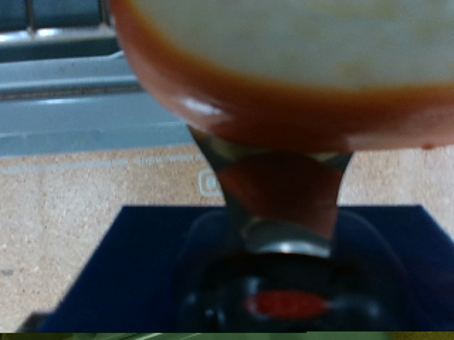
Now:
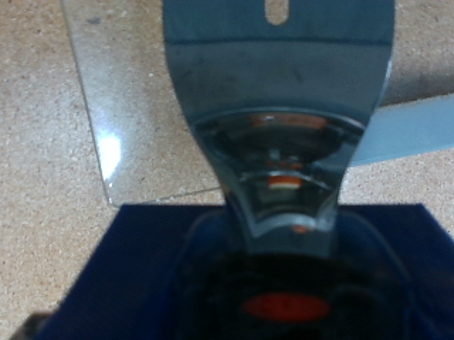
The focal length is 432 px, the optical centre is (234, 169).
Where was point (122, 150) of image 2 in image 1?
out of view
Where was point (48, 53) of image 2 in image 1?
out of view
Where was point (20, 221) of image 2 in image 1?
out of view
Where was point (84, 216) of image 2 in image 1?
out of view
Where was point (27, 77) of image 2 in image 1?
out of view
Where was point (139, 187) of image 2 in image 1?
out of view
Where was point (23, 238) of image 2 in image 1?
out of view
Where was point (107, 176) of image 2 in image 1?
out of view
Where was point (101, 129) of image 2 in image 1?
out of view
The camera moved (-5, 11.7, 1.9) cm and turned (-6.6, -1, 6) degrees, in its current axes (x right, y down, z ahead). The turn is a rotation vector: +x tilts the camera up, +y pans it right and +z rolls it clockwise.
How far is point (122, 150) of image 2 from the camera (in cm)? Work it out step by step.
Match in image 1: out of view, so can't triangulate
Depth ≈ 24.1 cm
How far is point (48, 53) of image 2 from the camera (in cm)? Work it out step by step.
Match in image 1: out of view, so can't triangulate
Depth ≈ 23.3 cm
